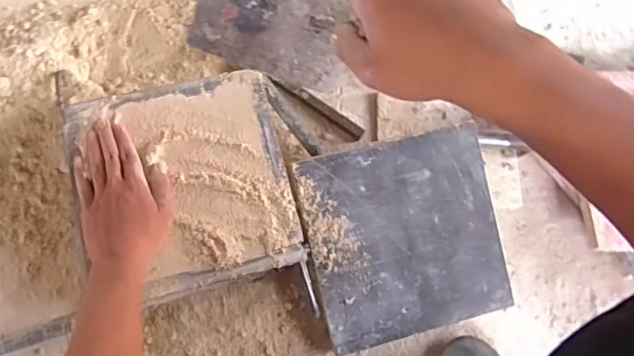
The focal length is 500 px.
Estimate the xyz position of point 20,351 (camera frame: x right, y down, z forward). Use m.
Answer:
(-0.365, 0.214, 0.583)

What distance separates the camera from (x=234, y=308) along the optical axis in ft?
2.104

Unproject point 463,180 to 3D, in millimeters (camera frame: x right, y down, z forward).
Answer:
(185, 2, 675)

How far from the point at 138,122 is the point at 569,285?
0.615 meters

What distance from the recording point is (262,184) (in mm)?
570

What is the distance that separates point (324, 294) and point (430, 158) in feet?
0.721

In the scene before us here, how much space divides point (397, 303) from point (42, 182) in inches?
19.37

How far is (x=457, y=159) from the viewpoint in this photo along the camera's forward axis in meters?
0.672

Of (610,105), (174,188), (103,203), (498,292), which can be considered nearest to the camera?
(610,105)

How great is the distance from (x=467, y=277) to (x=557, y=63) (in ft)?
1.476

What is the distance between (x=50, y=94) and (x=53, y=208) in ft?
0.497

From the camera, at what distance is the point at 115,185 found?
0.510 metres

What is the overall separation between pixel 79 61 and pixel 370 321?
526 millimetres

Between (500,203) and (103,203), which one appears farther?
(500,203)

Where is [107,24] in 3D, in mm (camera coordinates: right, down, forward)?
(-315, -231, 706)

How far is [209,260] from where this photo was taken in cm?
54.2

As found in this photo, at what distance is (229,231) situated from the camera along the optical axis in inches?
21.72

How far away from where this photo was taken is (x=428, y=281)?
675 mm

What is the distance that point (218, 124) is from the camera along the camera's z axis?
0.578 m

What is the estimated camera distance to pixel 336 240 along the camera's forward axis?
63.4 cm

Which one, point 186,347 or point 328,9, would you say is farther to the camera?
point 186,347

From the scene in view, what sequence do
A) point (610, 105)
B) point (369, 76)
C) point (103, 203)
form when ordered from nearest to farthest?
point (610, 105) → point (369, 76) → point (103, 203)

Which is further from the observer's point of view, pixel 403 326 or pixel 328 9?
pixel 403 326
